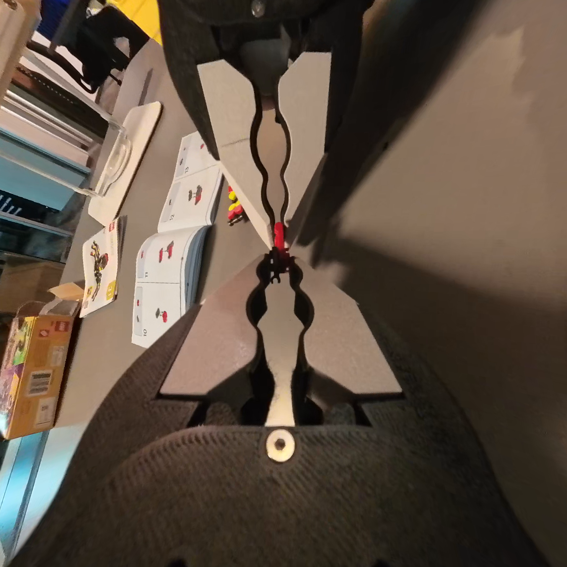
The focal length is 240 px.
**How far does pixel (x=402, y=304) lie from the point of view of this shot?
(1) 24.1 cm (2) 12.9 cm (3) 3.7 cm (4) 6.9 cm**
(2)

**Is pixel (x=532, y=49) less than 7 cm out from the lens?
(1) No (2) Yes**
(1)

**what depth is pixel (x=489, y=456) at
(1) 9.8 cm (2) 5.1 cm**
(1)

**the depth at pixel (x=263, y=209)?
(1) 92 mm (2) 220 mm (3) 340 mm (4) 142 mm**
(4)

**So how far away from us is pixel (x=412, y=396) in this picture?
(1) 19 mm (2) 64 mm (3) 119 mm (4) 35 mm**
(2)

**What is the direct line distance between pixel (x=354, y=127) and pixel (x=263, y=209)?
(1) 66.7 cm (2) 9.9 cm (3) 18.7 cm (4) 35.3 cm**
(2)

